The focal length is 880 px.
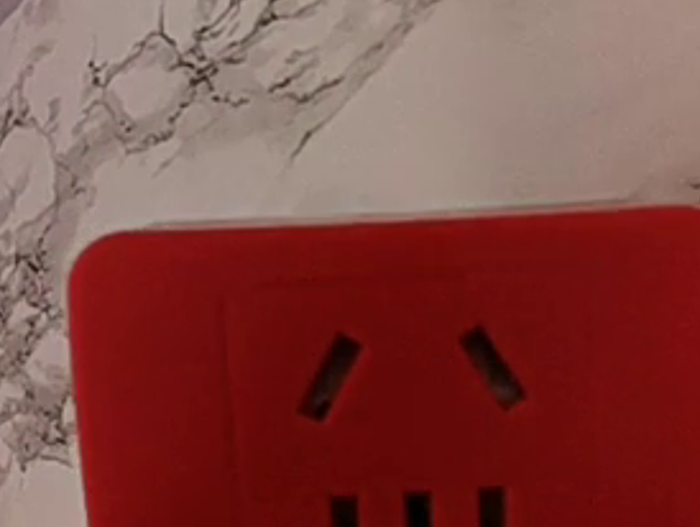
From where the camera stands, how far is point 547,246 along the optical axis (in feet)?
0.238

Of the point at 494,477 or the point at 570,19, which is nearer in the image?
the point at 494,477

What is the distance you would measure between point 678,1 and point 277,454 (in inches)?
4.85

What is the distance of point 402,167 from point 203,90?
93 millimetres

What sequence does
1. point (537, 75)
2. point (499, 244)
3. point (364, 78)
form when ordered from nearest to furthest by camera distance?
1. point (499, 244)
2. point (537, 75)
3. point (364, 78)

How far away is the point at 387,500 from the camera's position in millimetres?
74

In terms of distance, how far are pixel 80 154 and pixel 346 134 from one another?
151mm

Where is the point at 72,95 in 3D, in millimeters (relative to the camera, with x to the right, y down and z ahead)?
(-113, -66, 341)

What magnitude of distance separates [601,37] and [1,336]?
0.298 metres

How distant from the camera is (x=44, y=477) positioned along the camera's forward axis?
0.324 metres

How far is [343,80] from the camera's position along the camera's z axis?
8.68 inches

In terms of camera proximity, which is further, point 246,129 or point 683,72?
point 246,129

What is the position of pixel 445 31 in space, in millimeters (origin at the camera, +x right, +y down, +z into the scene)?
(22, -53, 196)

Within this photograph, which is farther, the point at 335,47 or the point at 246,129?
the point at 246,129

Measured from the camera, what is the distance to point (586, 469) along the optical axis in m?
0.073

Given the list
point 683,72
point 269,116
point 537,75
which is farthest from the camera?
point 269,116

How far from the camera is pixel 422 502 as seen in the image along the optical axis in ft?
0.242

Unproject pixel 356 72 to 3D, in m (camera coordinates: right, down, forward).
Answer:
(0.001, -0.047, 0.217)

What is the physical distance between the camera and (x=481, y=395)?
2.87 inches

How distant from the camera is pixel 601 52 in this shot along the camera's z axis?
16.5 centimetres

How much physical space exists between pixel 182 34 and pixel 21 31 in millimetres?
159

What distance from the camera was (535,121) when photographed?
176 millimetres

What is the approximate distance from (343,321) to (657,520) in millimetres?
33
